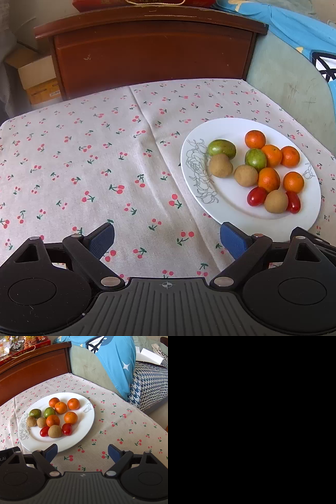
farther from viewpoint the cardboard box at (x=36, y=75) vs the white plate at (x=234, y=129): The cardboard box
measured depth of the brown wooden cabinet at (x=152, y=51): 0.343 m
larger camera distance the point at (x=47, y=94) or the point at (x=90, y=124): The point at (x=47, y=94)
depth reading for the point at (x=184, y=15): 0.284 m
